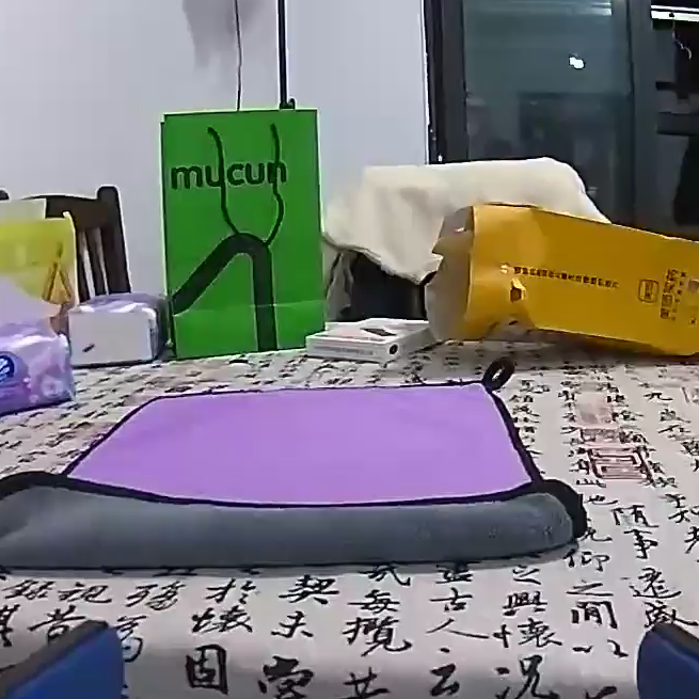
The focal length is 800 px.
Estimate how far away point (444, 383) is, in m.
0.69
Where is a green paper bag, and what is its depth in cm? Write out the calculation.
Pixel: (241, 190)
Opposite edges: (163, 236), (321, 229)
Span in the image = √((321 - 163)² + (236 - 229)²) = 158 px
Actual span ≈ 17.6 cm
Distance from the camera = focal length · actual span / span in the image = 800 · 17.6 / 158 = 89.1 cm
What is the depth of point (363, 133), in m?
2.16
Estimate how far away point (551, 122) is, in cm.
227.0
